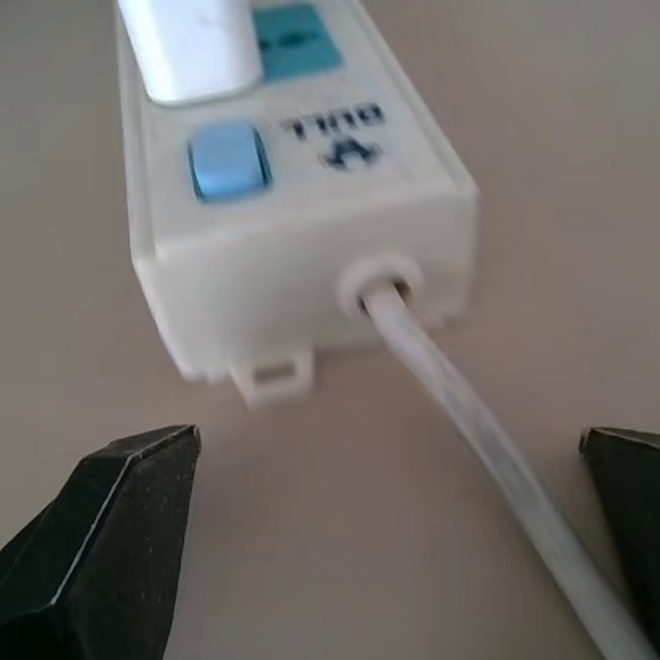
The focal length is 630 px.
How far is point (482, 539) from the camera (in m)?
0.09
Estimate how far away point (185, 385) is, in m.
0.12
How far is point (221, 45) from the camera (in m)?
0.12
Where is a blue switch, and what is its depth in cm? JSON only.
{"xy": [228, 160], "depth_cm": 10.4}
